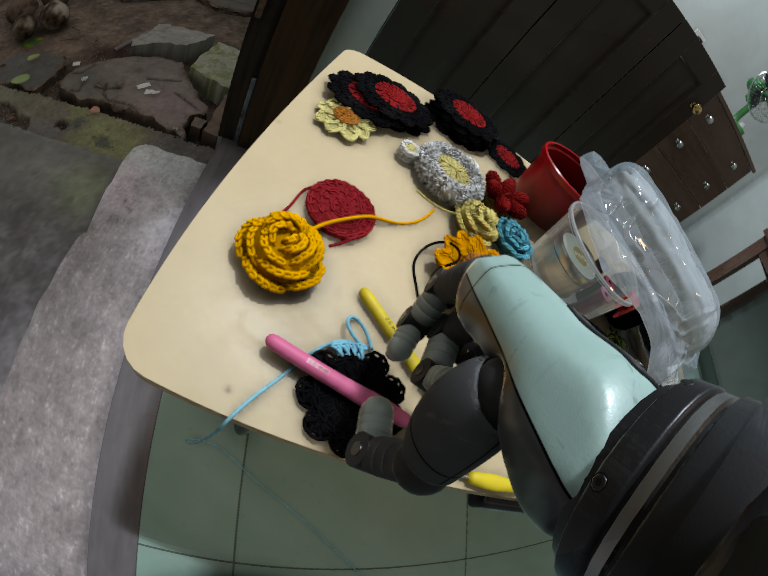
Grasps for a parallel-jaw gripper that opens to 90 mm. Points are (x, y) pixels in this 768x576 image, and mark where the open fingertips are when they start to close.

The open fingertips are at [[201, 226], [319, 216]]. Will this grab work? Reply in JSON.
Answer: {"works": false, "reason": "slips"}

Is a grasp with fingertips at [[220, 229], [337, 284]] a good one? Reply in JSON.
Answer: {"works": true}

